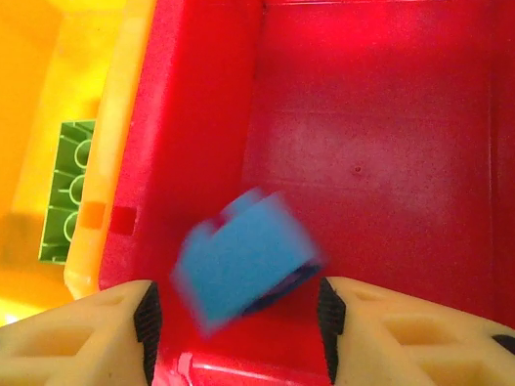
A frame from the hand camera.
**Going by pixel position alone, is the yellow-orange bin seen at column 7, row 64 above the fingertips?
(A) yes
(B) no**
A

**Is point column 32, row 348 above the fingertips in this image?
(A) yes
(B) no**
B

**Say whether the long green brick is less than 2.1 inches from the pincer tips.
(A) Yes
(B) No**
B

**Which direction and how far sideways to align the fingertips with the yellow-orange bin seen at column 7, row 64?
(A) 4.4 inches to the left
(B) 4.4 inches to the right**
A

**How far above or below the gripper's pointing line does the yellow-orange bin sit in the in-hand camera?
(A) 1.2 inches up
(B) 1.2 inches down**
A

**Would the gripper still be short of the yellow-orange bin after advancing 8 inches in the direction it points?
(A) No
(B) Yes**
A

